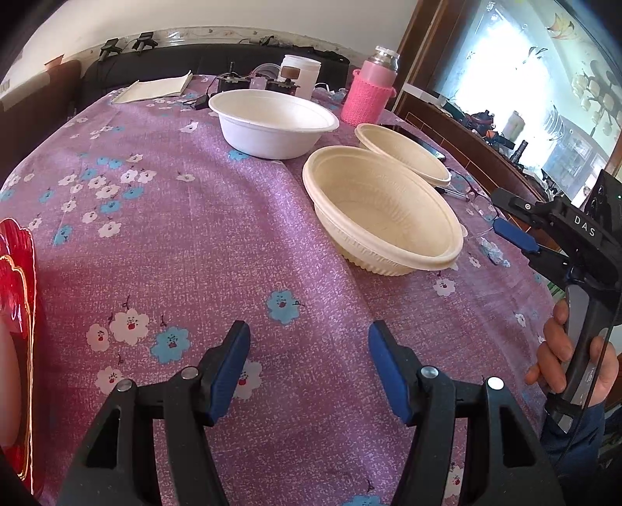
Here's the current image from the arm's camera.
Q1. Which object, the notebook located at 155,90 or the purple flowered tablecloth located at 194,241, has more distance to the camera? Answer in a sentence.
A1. Checking the notebook located at 155,90 against the purple flowered tablecloth located at 194,241, the farther from the camera turns out to be the notebook.

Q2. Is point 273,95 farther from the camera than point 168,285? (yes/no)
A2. Yes.

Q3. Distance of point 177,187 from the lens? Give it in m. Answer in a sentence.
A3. Point 177,187 lies at roughly 0.182 m from the camera.

